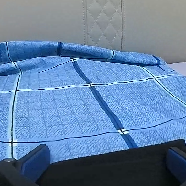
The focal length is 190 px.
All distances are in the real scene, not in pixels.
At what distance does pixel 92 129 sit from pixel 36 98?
88mm

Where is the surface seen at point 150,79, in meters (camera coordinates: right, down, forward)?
(0.088, -0.021, 0.292)

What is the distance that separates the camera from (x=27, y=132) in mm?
176

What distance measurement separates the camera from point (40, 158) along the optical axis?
115 mm

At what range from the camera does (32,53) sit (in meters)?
0.354

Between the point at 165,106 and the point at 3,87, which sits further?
the point at 3,87

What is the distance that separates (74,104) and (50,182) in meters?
0.117

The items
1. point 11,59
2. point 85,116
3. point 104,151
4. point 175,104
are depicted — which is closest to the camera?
point 104,151

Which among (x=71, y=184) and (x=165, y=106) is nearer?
(x=71, y=184)

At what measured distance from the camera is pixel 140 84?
0.924 feet

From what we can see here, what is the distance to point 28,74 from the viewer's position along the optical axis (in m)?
0.327

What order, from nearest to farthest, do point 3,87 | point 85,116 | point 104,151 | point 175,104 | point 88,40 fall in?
point 104,151 → point 85,116 → point 175,104 → point 3,87 → point 88,40

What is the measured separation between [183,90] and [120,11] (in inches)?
8.93

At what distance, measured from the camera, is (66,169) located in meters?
0.125

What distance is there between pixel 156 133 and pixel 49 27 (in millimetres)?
300

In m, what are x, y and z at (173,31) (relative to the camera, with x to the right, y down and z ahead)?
(0.199, -0.155, 0.441)

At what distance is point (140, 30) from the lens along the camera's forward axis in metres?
0.414

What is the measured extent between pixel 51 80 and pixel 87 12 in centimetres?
18.2

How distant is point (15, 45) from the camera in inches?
13.46

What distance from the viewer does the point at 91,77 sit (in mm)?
300

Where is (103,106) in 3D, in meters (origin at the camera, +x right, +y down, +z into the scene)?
(0.012, 0.015, 0.223)

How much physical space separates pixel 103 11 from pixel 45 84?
0.697ft

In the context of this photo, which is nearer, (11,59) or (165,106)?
(165,106)
